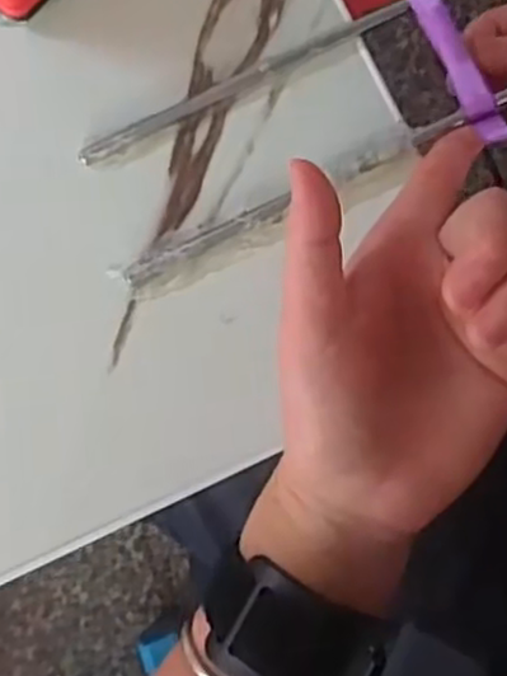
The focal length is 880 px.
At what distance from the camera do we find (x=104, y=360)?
1.098ft

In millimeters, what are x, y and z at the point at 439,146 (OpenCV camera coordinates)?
(67, -70, 310)

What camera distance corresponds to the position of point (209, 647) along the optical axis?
0.958ft

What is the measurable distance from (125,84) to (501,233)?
0.162 metres

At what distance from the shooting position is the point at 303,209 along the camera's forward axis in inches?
10.37

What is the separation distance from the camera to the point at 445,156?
305mm

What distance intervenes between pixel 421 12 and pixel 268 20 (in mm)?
59

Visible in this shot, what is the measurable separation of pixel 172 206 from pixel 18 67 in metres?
0.083

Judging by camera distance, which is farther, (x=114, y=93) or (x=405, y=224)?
(x=114, y=93)

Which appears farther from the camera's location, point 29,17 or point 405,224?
point 29,17

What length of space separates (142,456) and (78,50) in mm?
157

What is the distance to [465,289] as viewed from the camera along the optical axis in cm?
26.1

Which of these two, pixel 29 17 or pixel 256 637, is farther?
pixel 29 17

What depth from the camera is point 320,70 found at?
32.6cm

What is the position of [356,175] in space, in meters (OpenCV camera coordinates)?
(0.038, -0.060, 0.316)

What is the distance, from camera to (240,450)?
12.81 inches

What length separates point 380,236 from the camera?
0.294m

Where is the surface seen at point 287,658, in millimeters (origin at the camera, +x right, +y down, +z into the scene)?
(12, 97, 286)

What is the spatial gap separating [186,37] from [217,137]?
0.141 feet

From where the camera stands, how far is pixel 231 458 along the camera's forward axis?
1.071ft

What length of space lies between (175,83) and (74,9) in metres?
0.052
